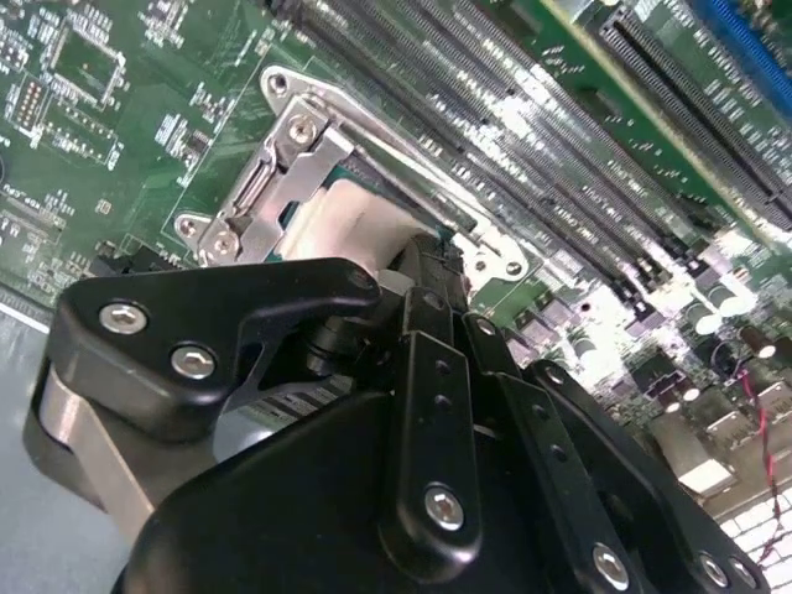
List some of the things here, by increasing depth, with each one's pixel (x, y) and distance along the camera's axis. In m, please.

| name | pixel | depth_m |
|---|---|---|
| green RAM module | [540, 34] | 0.114 |
| green motherboard | [581, 123] | 0.141 |

